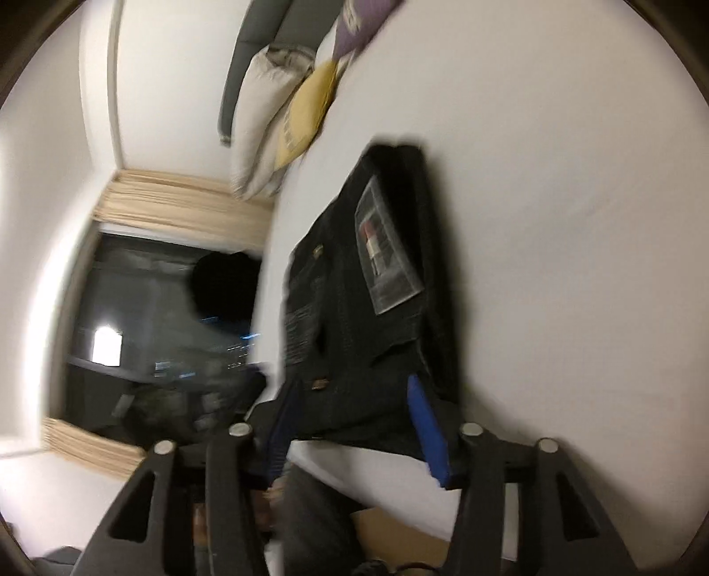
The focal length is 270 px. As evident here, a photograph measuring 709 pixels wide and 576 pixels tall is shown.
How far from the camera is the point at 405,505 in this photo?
12.9 cm

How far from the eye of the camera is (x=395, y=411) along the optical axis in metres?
0.138

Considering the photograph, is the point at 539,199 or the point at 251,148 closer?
the point at 539,199

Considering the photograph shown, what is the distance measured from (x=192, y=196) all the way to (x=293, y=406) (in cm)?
324.1

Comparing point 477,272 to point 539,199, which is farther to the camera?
point 477,272

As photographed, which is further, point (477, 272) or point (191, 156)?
point (191, 156)

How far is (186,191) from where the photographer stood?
8.088 ft

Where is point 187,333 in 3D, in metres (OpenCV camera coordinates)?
(-1.784, 0.294, 2.514)

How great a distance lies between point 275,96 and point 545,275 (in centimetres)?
169.9

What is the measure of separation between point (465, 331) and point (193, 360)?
3006mm

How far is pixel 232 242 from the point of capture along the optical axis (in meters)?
2.564

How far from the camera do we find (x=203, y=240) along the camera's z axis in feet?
8.025

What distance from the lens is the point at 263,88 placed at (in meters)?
1.136

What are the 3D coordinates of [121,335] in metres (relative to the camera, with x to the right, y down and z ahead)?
(-2.479, 0.316, 2.091)

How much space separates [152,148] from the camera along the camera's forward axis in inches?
80.44

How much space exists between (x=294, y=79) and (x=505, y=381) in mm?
1696

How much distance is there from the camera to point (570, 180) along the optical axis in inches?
2.92
